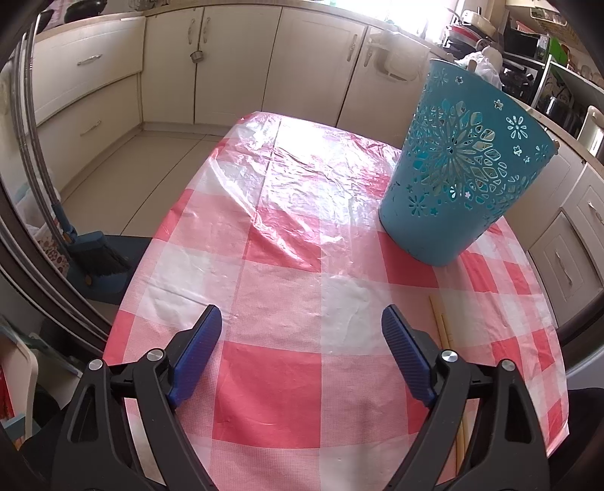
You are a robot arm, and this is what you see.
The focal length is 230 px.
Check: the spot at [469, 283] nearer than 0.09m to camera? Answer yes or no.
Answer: no
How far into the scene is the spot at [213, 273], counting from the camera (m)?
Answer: 0.140m
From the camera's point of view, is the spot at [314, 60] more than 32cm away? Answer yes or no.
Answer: yes
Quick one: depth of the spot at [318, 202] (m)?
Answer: 0.211m
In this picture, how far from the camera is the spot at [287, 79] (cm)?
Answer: 85.8cm
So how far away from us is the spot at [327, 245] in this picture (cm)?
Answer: 17.9cm
